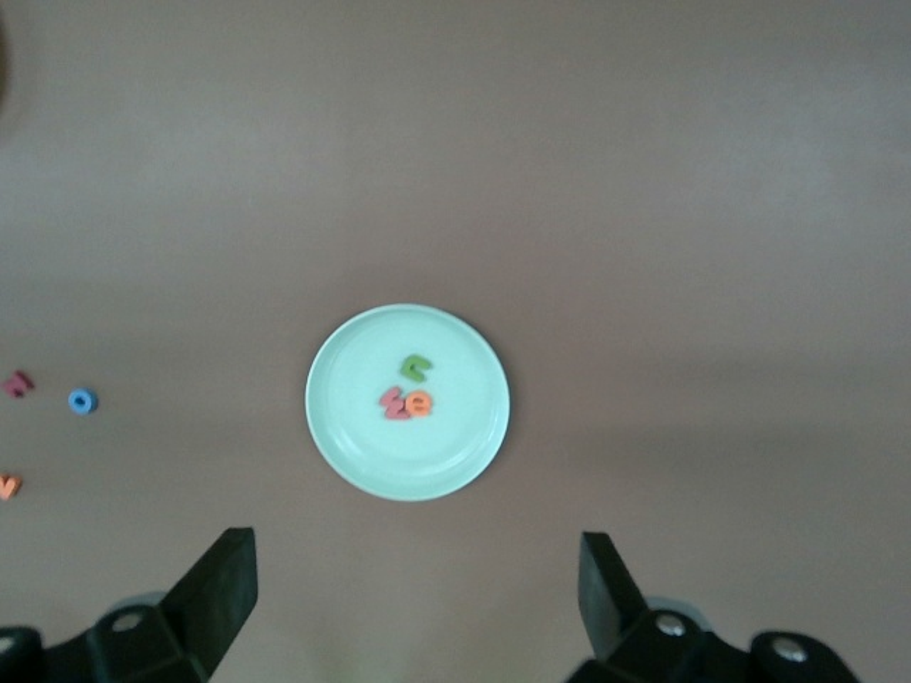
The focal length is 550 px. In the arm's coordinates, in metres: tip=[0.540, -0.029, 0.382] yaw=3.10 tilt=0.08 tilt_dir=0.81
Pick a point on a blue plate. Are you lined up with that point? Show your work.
Blue plate: at (422, 456)
Going straight down, the gripper lands at: (464, 337)
Error right in the picture ≈ -0.046 m
Error up in the picture ≈ -0.126 m
Picture right, in the arm's axes = (cos(yaw), sin(yaw)) = (cos(3.10), sin(3.10)) = (-0.999, 0.042)
Picture up, in the arm's axes = (-sin(yaw), cos(yaw)) = (-0.042, -0.999)
Move = error right * picture right + error up * picture up = -0.046 * (-0.999, 0.042) + (-0.126) * (-0.042, -0.999) = (0.051, 0.124) m
Goal = tip + move = (0.540, -0.029) + (0.051, 0.124) = (0.591, 0.095) m
Distance to move = sqrt(0.051^2 + 0.124^2) = 0.134 m
Lined up (within 0.02 m)? 0.134 >= 0.02, so no
